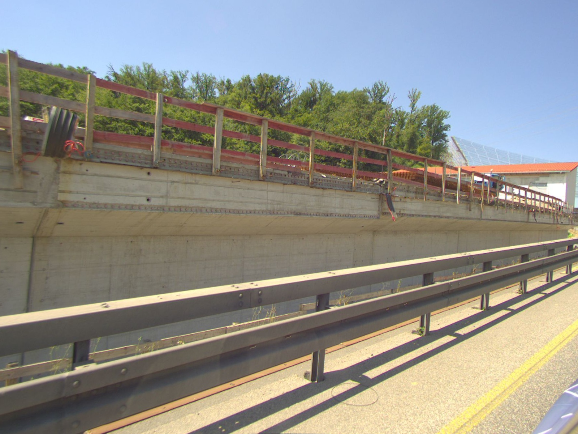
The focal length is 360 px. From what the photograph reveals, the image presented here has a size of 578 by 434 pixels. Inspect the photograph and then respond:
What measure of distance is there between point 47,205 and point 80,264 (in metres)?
1.72

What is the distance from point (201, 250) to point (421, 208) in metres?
9.64

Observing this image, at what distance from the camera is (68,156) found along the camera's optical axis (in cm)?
610

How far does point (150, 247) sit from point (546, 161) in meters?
57.9

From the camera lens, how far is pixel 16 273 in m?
6.67

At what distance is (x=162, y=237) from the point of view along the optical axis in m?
8.48

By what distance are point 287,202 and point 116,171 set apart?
4.40m

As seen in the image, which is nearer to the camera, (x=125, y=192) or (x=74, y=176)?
(x=74, y=176)

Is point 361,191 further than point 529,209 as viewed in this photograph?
No

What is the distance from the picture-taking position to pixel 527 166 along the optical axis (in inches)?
1738

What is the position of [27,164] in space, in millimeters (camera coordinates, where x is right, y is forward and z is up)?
(-4294, 5887, 829)

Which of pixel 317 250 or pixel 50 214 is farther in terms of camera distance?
pixel 317 250

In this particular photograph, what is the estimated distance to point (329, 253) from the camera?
12514mm

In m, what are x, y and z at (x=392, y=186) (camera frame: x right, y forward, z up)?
(3.71, 12.91, 1.07)

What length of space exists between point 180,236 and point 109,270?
1716 millimetres

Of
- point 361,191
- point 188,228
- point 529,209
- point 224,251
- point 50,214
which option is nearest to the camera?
point 50,214

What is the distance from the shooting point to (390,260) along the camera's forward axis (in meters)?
15.5

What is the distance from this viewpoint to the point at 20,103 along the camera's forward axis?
18.5 ft

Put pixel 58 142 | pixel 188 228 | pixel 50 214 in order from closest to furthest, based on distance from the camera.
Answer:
1. pixel 58 142
2. pixel 50 214
3. pixel 188 228

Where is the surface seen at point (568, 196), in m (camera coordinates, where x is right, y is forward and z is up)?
(32.06, 41.19, 2.22)

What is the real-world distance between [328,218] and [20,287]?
25.5ft

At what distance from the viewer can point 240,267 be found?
10023 millimetres

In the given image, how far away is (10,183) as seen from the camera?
5.74 metres
